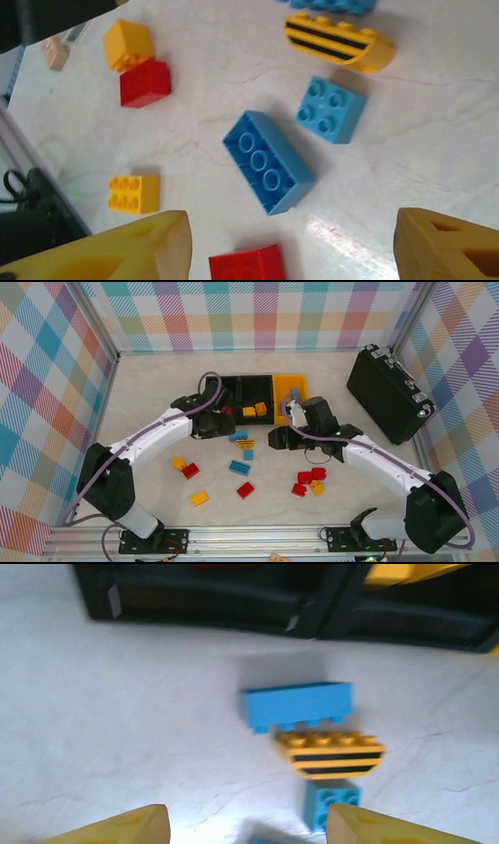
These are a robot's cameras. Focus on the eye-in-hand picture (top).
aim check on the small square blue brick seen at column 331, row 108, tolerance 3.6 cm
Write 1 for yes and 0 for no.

0

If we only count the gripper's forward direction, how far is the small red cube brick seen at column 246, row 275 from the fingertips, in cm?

10.0 cm.

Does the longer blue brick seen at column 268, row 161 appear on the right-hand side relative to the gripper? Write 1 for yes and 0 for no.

0

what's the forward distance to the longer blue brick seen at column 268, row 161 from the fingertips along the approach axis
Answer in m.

0.133 m.

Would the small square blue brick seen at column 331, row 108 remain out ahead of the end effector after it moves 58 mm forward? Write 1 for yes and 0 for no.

1

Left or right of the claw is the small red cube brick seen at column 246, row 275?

Left.

